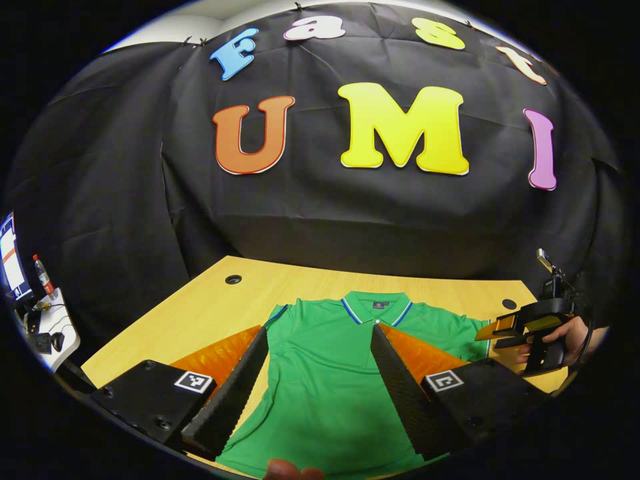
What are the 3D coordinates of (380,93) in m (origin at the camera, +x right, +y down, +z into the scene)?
(0.151, -0.427, 0.408)

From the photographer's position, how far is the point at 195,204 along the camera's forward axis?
0.676 m

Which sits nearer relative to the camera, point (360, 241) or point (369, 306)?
point (369, 306)

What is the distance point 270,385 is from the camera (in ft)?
0.860

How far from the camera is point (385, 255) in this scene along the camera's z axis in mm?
579

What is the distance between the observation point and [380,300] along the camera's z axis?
1.576ft

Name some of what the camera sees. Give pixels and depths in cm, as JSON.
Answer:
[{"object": "green shirt", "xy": [325, 373], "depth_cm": 29.0}]

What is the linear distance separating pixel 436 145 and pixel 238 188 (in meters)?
0.586

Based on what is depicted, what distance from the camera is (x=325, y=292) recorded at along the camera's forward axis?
532mm

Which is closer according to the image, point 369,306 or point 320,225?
point 369,306

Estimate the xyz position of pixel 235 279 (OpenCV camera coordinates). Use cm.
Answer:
(-25.3, 13.2, 58.8)

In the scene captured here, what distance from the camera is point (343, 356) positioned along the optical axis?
0.326 meters

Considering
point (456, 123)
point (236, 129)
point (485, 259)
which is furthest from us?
point (236, 129)

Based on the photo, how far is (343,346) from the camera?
353 millimetres

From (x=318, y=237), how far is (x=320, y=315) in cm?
25.7

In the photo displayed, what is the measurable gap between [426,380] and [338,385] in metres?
0.278

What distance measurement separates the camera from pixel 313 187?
56.3 cm

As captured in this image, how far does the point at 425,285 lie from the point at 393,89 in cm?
61.1
